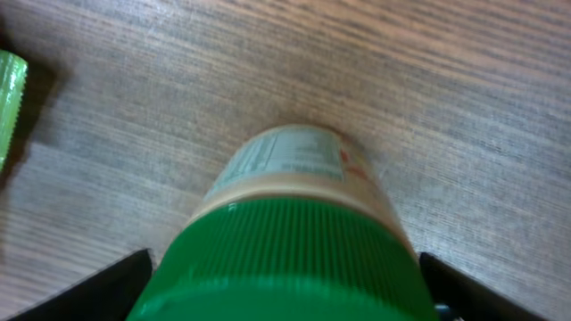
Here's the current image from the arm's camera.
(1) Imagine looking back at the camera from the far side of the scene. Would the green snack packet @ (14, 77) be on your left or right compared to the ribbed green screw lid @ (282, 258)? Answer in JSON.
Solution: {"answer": "right"}
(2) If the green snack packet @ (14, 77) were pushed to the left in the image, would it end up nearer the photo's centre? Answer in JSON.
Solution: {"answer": "no"}
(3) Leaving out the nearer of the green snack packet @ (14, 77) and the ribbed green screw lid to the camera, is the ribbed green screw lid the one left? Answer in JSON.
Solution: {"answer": "no"}
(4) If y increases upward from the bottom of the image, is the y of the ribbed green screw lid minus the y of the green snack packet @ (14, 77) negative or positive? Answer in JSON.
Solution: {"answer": "negative"}
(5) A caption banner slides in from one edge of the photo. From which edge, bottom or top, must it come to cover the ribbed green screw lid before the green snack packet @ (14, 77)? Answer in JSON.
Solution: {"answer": "bottom"}
